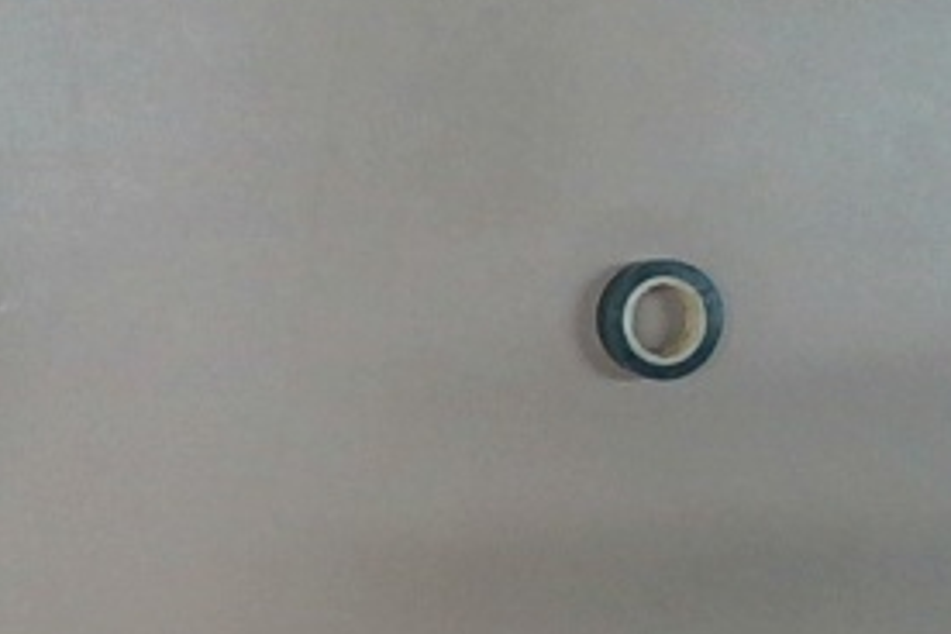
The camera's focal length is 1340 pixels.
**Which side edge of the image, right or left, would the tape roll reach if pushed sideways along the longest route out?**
Left

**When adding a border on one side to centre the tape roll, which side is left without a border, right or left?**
Left

